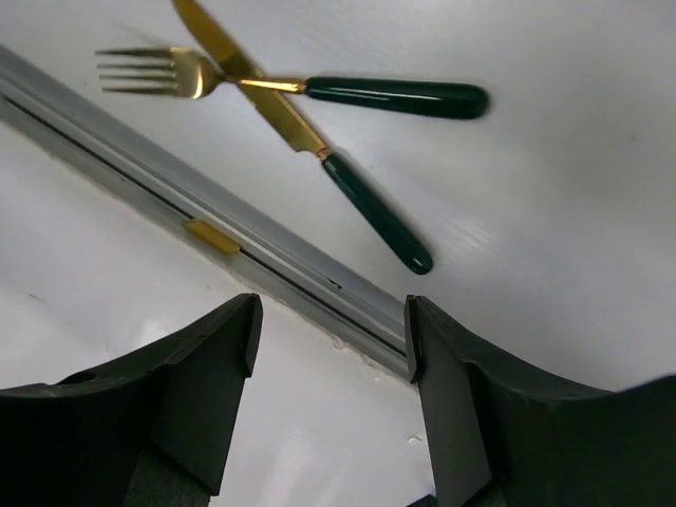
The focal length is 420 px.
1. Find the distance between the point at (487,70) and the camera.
approximately 0.178 meters
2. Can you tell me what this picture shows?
A gold-coloured fork and knife with dark green handles lie crossed on a pale surface beside a grey rail, with two black gripper fingers in the foreground.
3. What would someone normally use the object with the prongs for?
picking up food to eat
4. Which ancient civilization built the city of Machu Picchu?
Machu Picchu was built by the Inca.
